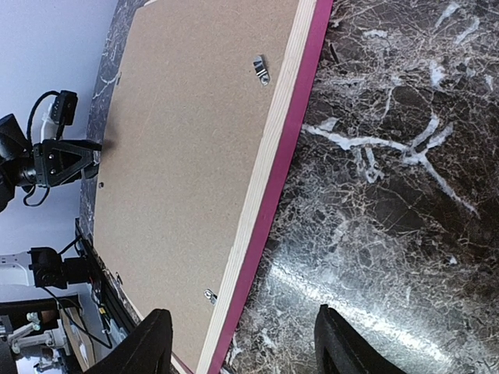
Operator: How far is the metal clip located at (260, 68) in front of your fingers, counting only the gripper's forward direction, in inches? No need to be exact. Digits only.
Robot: 5
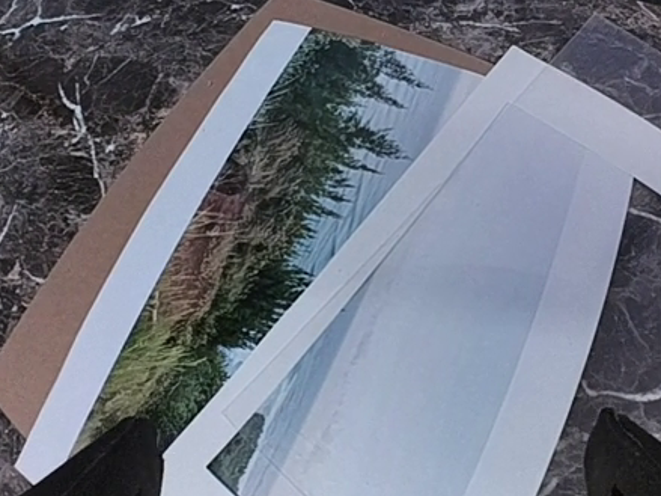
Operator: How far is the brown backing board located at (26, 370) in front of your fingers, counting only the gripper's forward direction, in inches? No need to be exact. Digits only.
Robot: 6
